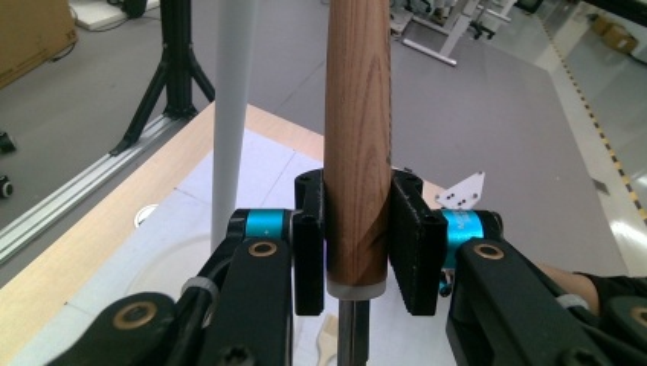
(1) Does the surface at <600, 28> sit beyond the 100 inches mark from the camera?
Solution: Yes
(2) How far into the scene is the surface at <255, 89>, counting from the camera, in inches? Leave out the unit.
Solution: 73
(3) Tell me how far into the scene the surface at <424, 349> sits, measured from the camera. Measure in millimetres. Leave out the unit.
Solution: 458
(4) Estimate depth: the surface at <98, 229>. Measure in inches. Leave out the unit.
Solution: 18
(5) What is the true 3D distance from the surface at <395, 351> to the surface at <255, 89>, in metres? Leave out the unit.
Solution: 1.67
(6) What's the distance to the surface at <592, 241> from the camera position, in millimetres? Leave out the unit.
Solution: 1788
